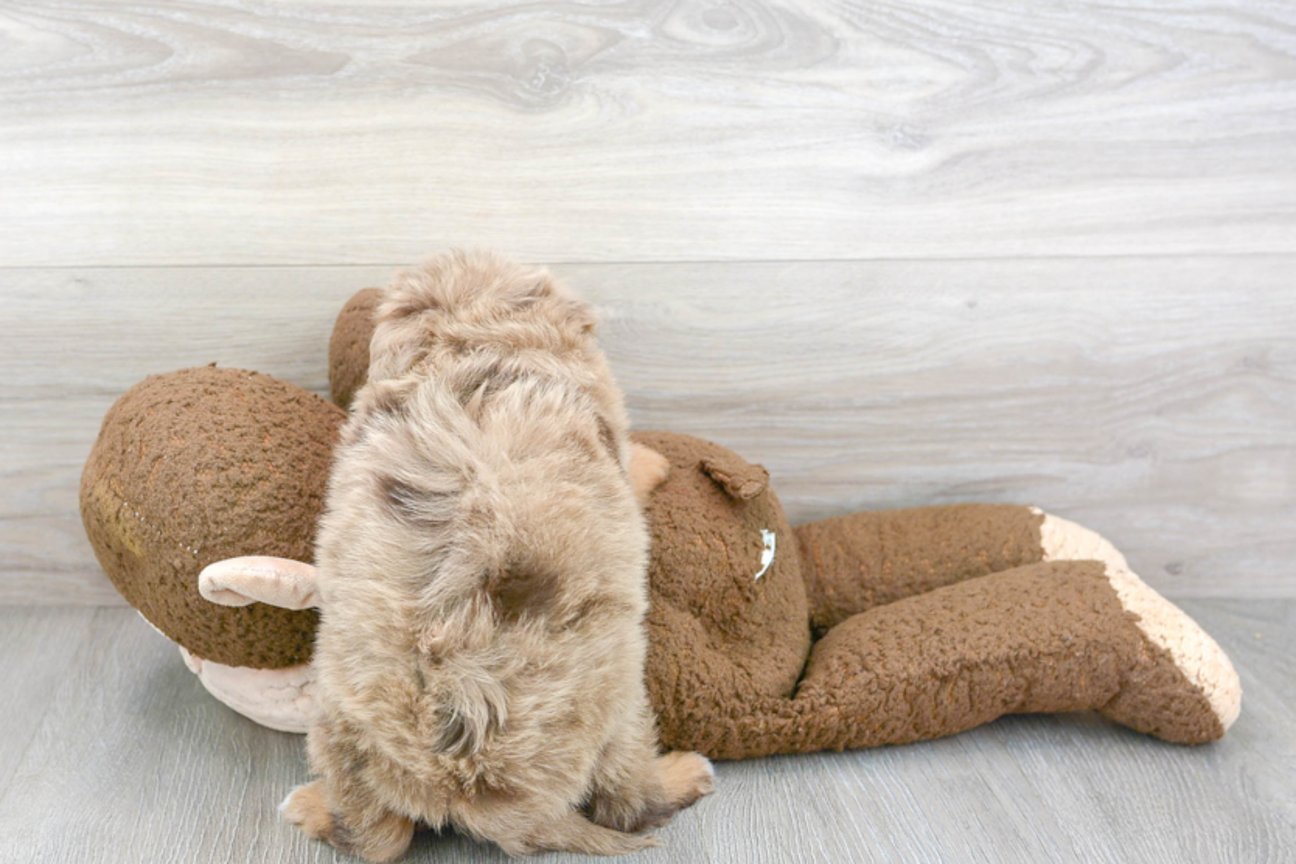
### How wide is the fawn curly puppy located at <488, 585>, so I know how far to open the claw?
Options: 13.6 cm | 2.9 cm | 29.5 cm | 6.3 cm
13.6 cm

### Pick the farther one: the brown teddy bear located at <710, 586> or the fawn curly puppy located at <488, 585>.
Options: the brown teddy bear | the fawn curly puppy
the brown teddy bear

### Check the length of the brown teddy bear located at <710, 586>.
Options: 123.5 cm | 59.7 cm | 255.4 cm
59.7 cm

